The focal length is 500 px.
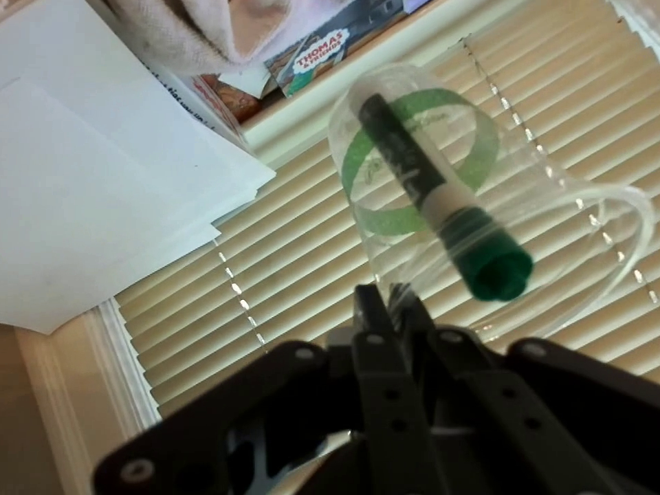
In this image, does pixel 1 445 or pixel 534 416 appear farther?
pixel 1 445

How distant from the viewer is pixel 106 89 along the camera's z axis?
0.285m

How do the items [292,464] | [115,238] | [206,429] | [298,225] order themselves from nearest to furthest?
1. [206,429]
2. [292,464]
3. [115,238]
4. [298,225]

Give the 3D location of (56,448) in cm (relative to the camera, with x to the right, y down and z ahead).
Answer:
(-28.9, 21.3, 51.5)

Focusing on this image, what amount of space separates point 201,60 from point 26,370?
1.449ft

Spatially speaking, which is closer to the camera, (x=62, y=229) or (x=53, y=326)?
(x=62, y=229)

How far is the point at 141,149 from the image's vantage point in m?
0.351

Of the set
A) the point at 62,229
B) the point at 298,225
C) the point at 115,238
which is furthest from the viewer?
the point at 298,225

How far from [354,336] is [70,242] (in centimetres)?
35.3

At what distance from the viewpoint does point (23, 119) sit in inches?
10.68

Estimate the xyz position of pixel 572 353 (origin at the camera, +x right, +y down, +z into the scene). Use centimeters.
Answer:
(5.7, 2.5, 12.3)

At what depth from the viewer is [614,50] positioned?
0.477m

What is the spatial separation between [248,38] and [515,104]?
298 millimetres

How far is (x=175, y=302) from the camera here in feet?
1.729

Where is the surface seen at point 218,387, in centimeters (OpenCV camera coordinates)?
(-2.3, 2.9, 10.4)

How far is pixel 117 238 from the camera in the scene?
434 millimetres

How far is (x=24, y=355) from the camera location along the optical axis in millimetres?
536

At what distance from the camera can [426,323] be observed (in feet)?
0.459

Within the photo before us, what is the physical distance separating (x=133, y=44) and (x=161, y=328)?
32.9cm

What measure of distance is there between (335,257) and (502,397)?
15.68 inches

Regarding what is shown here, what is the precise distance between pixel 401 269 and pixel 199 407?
0.318 feet

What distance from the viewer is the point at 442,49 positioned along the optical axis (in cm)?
50.7

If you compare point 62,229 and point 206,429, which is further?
point 62,229
